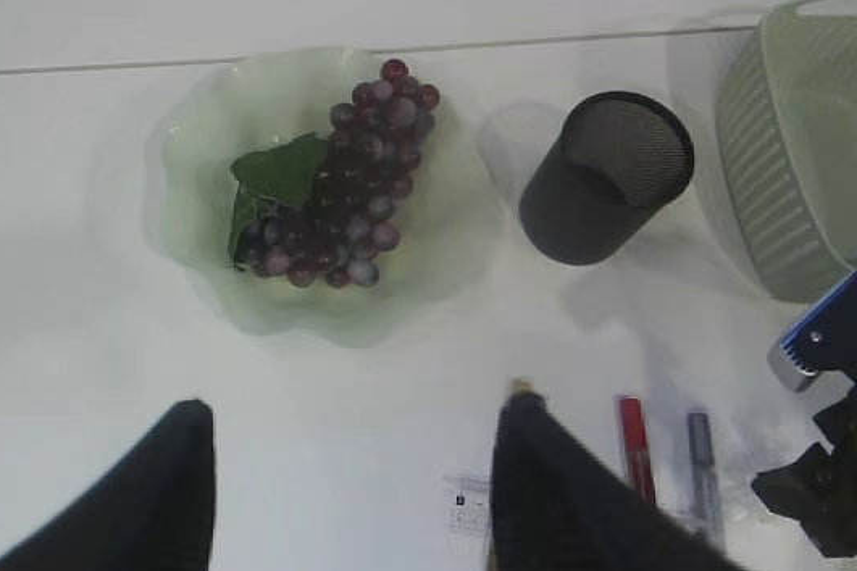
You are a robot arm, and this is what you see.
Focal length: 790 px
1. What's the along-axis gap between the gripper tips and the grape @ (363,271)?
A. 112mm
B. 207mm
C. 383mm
C.
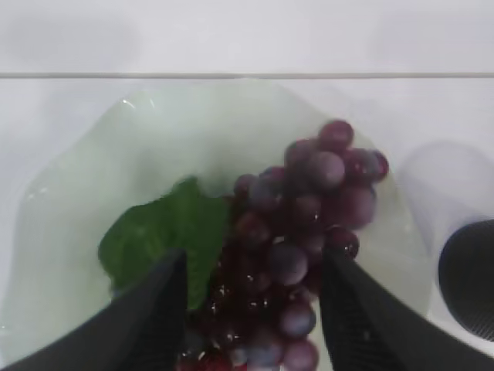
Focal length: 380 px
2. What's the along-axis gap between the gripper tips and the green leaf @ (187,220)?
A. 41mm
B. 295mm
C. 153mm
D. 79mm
D.
